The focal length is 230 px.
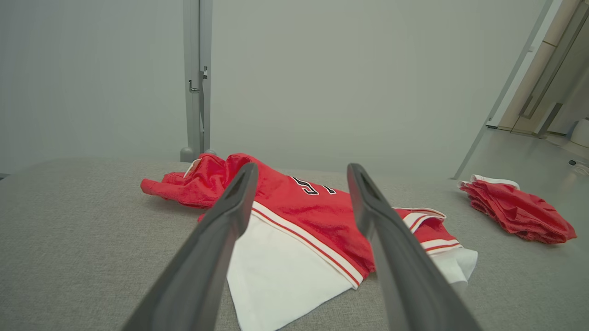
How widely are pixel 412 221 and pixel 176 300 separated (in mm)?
311

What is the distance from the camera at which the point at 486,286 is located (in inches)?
10.48

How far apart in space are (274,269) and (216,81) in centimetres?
54.5

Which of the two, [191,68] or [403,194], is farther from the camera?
[191,68]

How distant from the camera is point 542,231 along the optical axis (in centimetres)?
35.4

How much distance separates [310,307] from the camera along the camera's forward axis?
20.9cm

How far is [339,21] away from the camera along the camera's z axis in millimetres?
577

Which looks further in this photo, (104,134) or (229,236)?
(104,134)

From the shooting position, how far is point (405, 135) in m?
0.747

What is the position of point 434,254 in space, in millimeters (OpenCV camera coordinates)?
(174, 120, 273)

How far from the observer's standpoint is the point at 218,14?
0.546m

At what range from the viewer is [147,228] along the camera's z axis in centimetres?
25.9

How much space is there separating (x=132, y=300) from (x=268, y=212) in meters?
0.156

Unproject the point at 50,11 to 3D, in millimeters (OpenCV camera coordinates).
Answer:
(-575, -346, 484)

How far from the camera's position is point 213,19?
1.808ft

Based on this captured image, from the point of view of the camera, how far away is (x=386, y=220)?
0.238ft

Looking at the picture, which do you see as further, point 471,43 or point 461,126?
point 461,126

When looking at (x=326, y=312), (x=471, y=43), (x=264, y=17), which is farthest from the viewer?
(x=471, y=43)

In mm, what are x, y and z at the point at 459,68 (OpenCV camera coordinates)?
(497, -270, 656)

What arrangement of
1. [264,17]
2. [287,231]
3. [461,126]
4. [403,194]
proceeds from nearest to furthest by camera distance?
[287,231]
[403,194]
[264,17]
[461,126]

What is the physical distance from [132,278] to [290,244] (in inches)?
6.25

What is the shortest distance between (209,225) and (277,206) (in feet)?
0.754

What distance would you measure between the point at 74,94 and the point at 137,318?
0.791 metres
